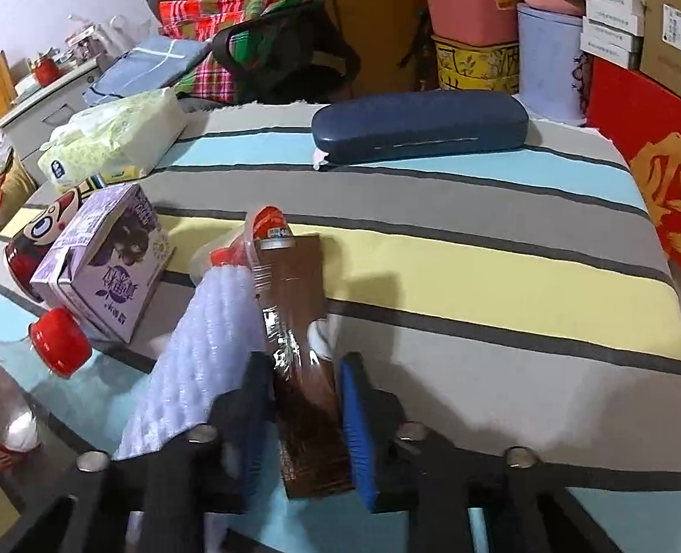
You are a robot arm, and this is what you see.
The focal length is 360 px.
Comparing how far the surface at (322, 496) and the surface at (330, 73) are from the camera, the farther is the surface at (330, 73).
From the surface at (322, 496) to the surface at (549, 75) it is 84.5 centimeters.
Straight-line distance, the surface at (594, 339) to the surface at (573, 98): 74.4 centimeters.
The depth of the surface at (549, 75) is 59.9 centimeters.
The range offset of the surface at (525, 88) beyond the surface at (594, 339) is 56.1 centimeters.
The distance from the surface at (330, 73) to the surface at (525, 88) is 45.6 centimeters.
Along the camera's viewing axis, the surface at (101, 272) is 13.9 centimeters out.
The distance between the camera and the surface at (573, 98) comes out to 59.4 centimeters.
